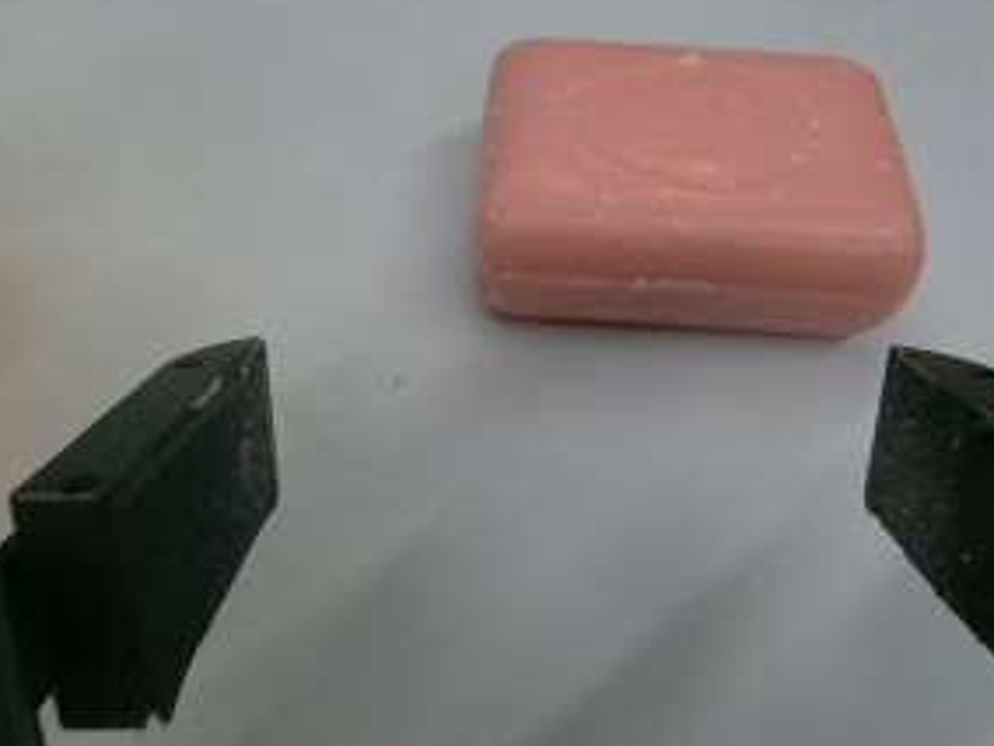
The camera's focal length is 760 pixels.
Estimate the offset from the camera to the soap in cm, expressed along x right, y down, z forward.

(3.4, -2.6, 12.7)

